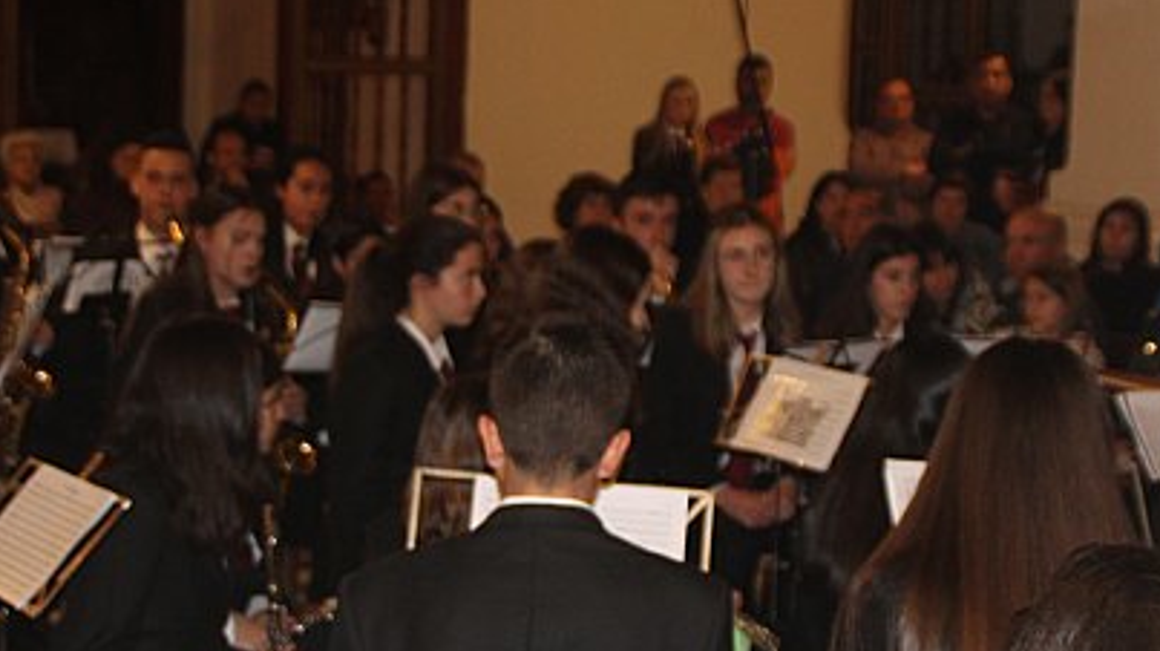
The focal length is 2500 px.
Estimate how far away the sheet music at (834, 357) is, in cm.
693.4
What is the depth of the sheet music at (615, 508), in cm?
432.4
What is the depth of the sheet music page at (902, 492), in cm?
474.2
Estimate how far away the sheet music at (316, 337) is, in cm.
710.9
